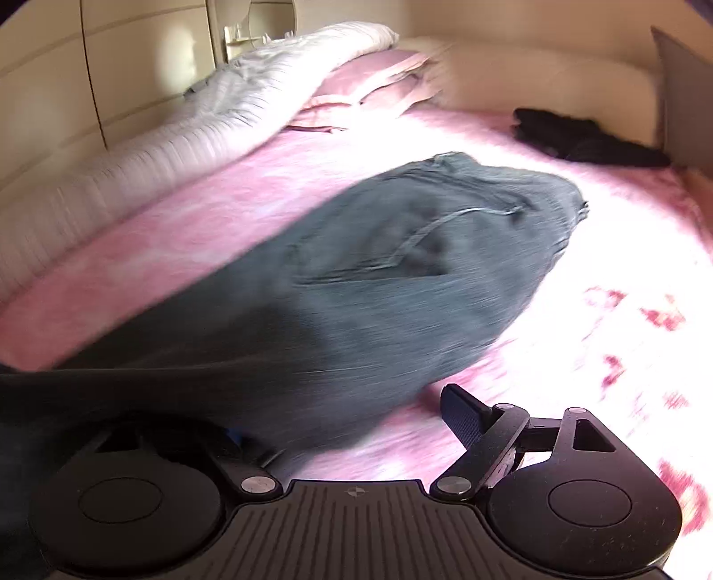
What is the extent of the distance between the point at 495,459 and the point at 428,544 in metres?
0.03

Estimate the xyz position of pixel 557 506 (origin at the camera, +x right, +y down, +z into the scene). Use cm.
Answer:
(3.7, 3.7, 4.7)

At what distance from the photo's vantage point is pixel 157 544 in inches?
1.46

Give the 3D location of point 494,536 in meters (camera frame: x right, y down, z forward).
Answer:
(0.023, 0.038, 0.044)

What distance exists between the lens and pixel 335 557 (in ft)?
0.13

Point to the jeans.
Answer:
(401, 277)

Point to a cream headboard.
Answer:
(534, 75)

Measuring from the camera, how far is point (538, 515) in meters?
0.05

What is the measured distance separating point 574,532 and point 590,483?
15 millimetres

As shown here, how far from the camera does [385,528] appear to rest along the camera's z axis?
0.05 m

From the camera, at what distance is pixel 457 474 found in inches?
2.38

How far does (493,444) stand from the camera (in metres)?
0.07

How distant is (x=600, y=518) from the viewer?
1.60 inches

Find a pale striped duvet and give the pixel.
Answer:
[250, 111]

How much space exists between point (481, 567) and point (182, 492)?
0.06m

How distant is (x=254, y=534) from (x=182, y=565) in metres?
0.01

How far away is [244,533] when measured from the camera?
44 millimetres
